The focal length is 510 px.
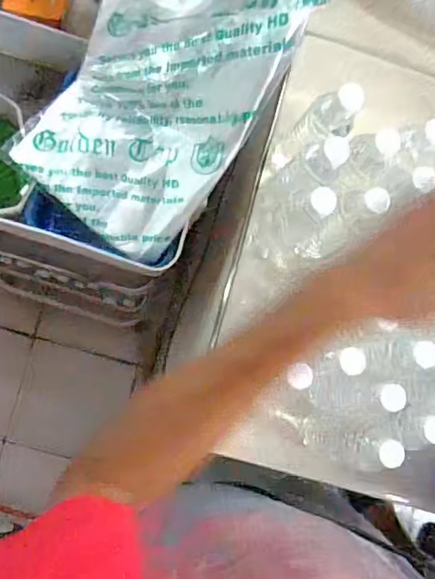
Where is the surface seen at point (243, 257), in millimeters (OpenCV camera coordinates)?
(29, -40, 706)

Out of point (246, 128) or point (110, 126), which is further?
point (110, 126)

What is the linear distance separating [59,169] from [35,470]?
0.98 meters

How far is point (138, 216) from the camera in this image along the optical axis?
776mm

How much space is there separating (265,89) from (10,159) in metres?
0.37

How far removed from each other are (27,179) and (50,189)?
3.9 centimetres

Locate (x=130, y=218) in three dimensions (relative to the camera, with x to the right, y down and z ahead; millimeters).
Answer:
(-137, -105, 775)

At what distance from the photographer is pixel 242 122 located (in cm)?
66.4

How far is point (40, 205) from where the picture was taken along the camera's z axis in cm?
75.3

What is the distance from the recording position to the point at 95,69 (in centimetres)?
74.4

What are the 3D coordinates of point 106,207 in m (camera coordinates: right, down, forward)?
(-0.171, -0.120, 0.762)

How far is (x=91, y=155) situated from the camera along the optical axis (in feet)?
2.42

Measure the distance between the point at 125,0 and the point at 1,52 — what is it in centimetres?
29.3

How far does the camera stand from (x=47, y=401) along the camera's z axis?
1.42 meters

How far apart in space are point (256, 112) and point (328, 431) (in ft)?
1.36

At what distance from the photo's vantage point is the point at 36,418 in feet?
4.55

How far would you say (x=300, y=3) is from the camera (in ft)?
1.97

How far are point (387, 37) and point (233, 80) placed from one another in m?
0.28

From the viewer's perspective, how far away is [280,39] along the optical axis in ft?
2.03
